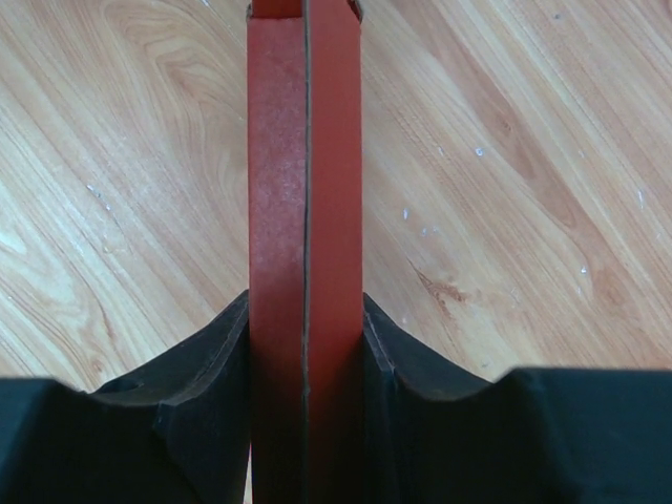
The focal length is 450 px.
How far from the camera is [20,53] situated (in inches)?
6.36

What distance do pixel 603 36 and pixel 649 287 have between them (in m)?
0.109

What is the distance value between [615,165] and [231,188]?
16.3 cm

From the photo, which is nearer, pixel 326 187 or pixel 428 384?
pixel 428 384

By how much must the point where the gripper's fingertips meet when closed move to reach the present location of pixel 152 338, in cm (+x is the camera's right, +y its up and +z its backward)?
(-5.7, -1.8, -2.7)

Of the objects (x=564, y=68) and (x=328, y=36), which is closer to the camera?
(x=328, y=36)

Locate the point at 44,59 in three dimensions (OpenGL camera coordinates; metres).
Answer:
(-0.112, 0.074, -0.163)

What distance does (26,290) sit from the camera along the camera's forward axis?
16.7cm

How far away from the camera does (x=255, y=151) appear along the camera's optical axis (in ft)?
0.320

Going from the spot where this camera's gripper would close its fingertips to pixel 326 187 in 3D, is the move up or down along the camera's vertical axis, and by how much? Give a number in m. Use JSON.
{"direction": "up", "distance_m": 0.031}

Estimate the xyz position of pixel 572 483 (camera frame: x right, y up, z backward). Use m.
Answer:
(0.016, -0.016, -0.032)

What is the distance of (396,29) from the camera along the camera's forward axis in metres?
0.182

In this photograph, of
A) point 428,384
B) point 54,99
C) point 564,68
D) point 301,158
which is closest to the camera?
point 428,384

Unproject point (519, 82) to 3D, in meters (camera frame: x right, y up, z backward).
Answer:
(0.076, 0.070, -0.191)

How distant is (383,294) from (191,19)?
0.437 feet

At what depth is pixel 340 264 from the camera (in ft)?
0.326

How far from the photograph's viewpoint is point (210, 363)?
0.086 m

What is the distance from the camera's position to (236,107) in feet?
0.574

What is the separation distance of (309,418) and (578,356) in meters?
0.158

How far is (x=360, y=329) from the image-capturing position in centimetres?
10.8

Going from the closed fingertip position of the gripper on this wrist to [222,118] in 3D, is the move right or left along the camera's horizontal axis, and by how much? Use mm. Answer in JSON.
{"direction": "left", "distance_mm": 28}

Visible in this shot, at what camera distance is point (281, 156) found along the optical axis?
0.315ft

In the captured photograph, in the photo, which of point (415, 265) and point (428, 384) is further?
point (415, 265)

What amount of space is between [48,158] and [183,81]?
6.0cm

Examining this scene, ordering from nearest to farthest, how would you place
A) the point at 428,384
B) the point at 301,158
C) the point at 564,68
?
the point at 428,384 < the point at 301,158 < the point at 564,68

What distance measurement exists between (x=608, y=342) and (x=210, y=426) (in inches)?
7.51

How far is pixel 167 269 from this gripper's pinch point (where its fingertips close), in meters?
0.058
